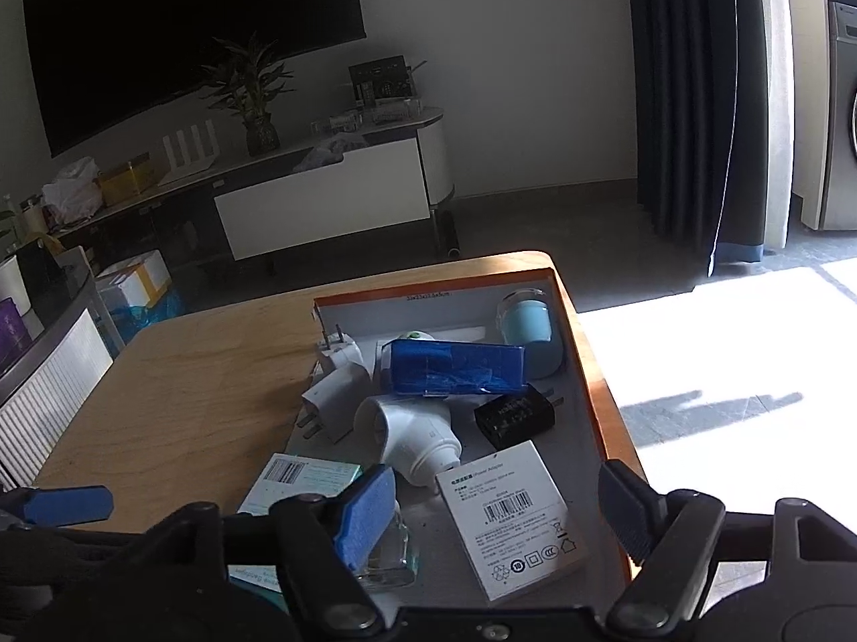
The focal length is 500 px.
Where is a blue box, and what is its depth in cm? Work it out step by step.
Position in the image: (455, 368)
Edges: (375, 367), (524, 367)
Apparent span = 524 - 375 = 149 px
Real span ~ 10.2 cm
Depth = focal length * real span / apparent span = 500 * 10.2 / 149 = 34.2 cm
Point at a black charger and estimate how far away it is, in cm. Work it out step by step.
Position in the image: (516, 415)
Edges: (481, 431), (551, 403)
Apparent span = sqrt((551 - 481)**2 + (431 - 403)**2) = 75 px
Real span ~ 5.1 cm
Depth = focal length * real span / apparent span = 500 * 5.1 / 75 = 34.0 cm
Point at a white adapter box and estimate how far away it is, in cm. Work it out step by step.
Position in the image: (512, 526)
Edges: (462, 541), (563, 499)
Apparent span = sqrt((563 - 462)**2 + (541 - 499)**2) = 109 px
Real span ~ 5.9 cm
Depth = focal length * real span / apparent span = 500 * 5.9 / 109 = 27.1 cm
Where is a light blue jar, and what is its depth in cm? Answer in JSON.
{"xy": [526, 317], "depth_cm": 37.7}
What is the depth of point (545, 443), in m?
0.329
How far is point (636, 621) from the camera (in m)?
0.055
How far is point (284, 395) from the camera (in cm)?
40.7
